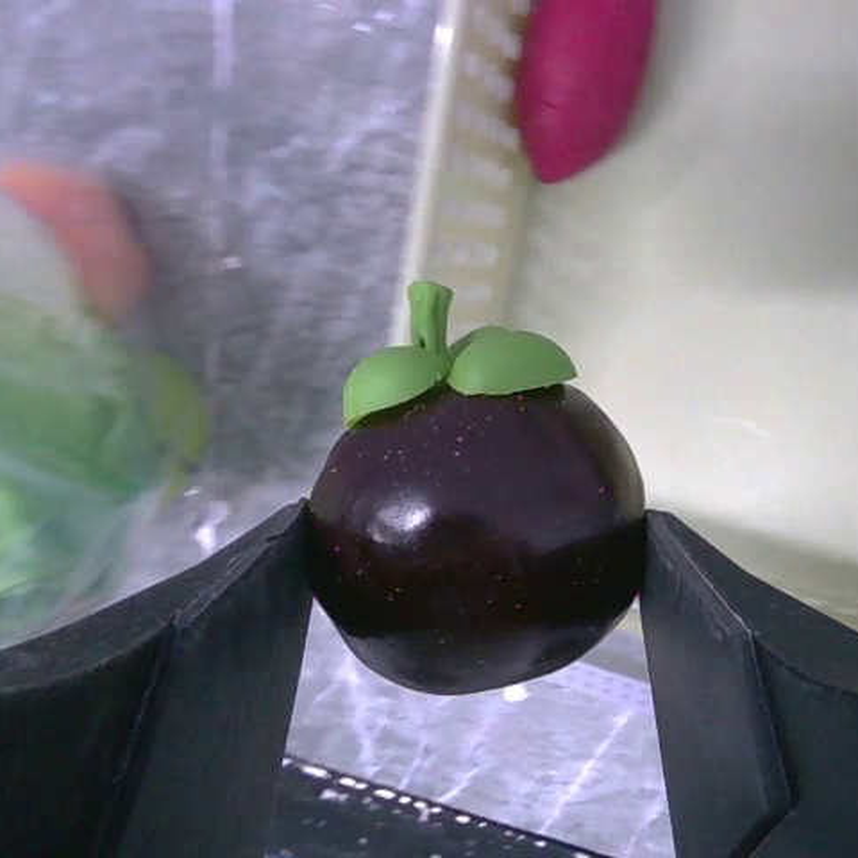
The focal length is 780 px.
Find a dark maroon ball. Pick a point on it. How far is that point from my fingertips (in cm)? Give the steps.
Where the fingertips would meet: pixel (482, 523), depth: about 14.9 cm
Dark maroon ball: pixel (479, 499), depth: about 12.1 cm
Ahead = object depth - fingertip depth = 12.1 - 14.9 = -2.8 cm
Right of the fingertips: about 0.1 cm
Down from the fingertips: about -0.7 cm
Distance = sqrt(ahead^2 + right^2 + down^2) = sqrt((-2.8)^2 + 0.1^2 + (-0.7)^2) = 2.9 cm
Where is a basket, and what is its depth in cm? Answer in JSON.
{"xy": [848, 276], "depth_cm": 29.3}
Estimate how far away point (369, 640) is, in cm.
12.8
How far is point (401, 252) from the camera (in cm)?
34.3
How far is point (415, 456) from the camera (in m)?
0.125
